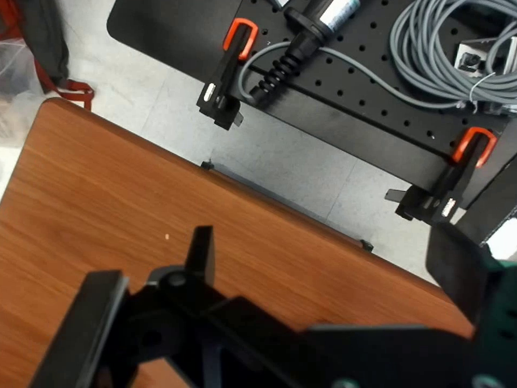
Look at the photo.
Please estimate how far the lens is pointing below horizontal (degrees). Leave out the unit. 83
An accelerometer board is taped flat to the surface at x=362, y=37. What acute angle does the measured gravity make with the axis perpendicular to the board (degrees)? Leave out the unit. 4
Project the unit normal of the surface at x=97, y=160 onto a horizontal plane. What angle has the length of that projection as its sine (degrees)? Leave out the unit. 0
